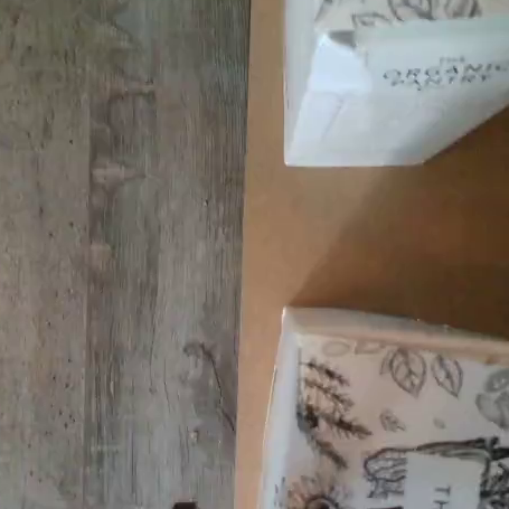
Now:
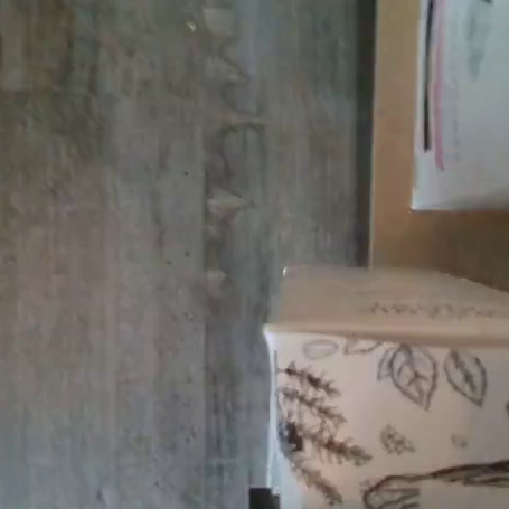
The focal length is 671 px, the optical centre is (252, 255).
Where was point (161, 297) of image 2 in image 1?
[42, 270]
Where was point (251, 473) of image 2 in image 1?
[133, 462]
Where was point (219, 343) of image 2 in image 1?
[103, 321]
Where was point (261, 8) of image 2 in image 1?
out of view
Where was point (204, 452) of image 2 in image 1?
[83, 438]
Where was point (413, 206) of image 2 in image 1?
[284, 159]
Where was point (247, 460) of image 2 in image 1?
[130, 447]
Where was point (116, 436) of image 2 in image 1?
out of view
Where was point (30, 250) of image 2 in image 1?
out of view
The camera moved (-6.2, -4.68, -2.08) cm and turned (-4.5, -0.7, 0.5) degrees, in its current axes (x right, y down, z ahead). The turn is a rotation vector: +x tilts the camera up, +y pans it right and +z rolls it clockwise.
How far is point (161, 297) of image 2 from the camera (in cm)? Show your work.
Same point in image 1: (42, 270)
Lens distortion: small
Without the rotation = (42, 270) rotated by (4.5, 0.7, -0.5) degrees = (51, 219)
Parallax in x = 51 - 161 = -110 px
Pixels from centre = 51 - 252 = -201 px
Depth = (focal length × move right - pixels from centre × move ahead) / parallax = (671 × (-6.2) - (-201) × (-2.08)) / (-110) = (-4160.2 - 418.08) / (-110) = -4578.28 / (-110) = 41.6 cm
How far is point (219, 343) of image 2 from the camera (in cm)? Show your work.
Same point in image 1: (103, 321)
Lens distortion: small
Without the rotation = (103, 321) rotated by (4.5, 0.7, -0.5) degrees = (113, 269)
Parallax in x = 113 - 219 = -106 px
Pixels from centre = 113 - 252 = -139 px
Depth = (focal length × move right - pixels from centre × move ahead) / parallax = (671 × (-6.2) - (-139) × (-2.08)) / (-106) = (-4160.2 - 289.12) / (-106) = -4449.32 / (-106) = 42.0 cm
